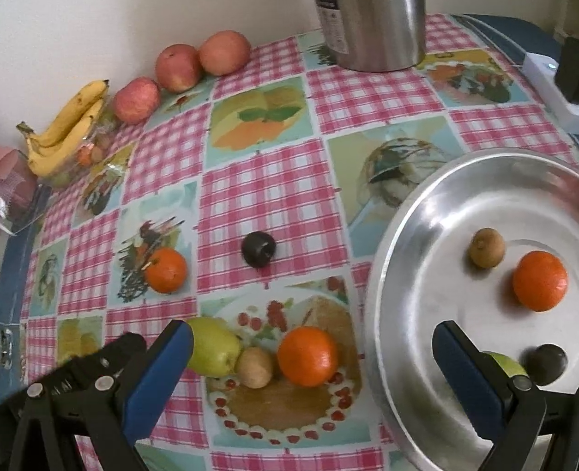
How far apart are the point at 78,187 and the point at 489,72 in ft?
2.012

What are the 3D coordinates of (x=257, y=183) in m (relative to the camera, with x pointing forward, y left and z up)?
(0.248, 0.028, 0.046)

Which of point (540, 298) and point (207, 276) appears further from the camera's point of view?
point (207, 276)

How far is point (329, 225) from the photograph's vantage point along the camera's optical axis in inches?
8.21

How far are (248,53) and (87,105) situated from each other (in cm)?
27.9

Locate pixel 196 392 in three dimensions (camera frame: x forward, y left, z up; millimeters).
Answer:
(183, 72, -118)

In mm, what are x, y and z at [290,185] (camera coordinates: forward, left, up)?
(235, -1, 42)

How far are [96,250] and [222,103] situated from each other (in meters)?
0.238

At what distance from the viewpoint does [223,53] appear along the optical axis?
0.321 metres

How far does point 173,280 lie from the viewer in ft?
0.688

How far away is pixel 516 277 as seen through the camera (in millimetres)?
134

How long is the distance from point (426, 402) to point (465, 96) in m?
0.276

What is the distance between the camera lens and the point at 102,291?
0.848ft

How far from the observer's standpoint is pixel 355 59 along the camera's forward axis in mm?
271

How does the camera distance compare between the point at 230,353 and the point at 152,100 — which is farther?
the point at 152,100

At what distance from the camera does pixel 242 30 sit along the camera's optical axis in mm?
354

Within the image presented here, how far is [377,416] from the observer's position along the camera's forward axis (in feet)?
0.470

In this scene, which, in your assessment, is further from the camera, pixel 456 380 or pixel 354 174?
pixel 354 174

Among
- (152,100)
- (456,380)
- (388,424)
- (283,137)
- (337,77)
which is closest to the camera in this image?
(456,380)

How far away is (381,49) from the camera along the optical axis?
246 mm

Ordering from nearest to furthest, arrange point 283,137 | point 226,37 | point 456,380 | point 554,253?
point 456,380
point 554,253
point 283,137
point 226,37

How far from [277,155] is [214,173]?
67 millimetres

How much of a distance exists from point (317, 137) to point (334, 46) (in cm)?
13.4
